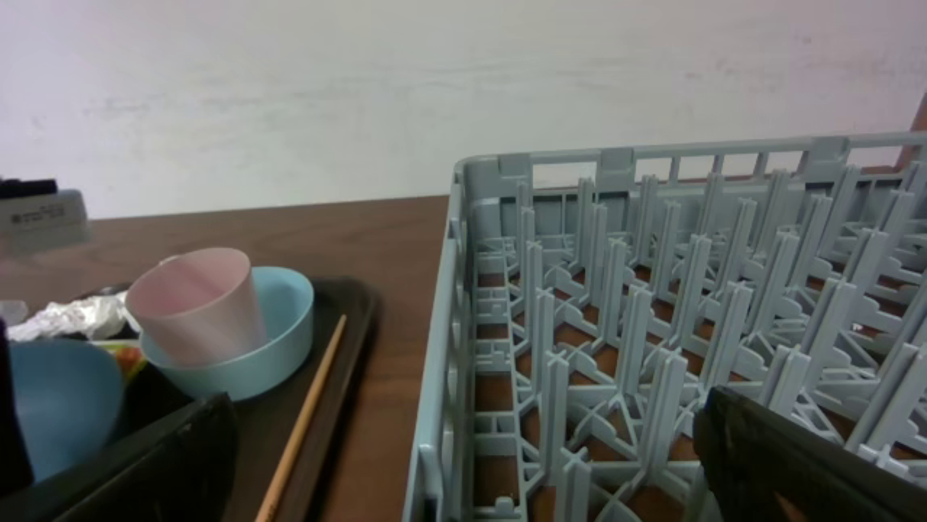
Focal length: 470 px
**Question:** Counting everything to the gripper's right as seen by the camera, is the pink cup one of the things counted?
**Answer:** no

**Question:** Would pulling the light blue bowl near 249,374 to the right bring it closer to the centre of the photo?
**Answer:** yes

